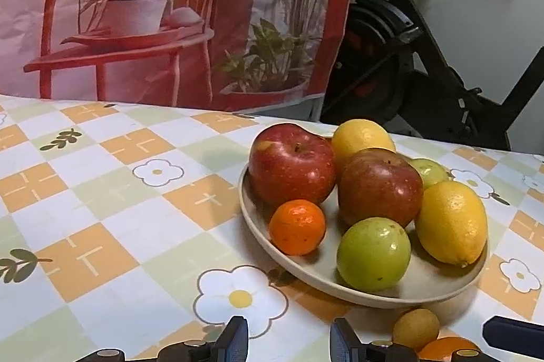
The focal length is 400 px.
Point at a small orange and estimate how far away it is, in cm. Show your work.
Position in the image: (298, 228)
Opposite edges: (273, 214), (322, 241)
Apparent span = √((322 - 273)² + (241 - 214)²) = 56 px
True span ≈ 3.6 cm
Distance = focal length · true span / apparent span = 400 · 3.6 / 56 = 25.7 cm
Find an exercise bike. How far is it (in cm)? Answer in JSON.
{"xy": [460, 102], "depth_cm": 92.2}
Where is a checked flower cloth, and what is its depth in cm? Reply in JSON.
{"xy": [31, 215], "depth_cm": 25.4}
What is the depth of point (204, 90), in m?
0.957
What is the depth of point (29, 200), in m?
0.266
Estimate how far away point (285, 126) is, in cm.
27.9
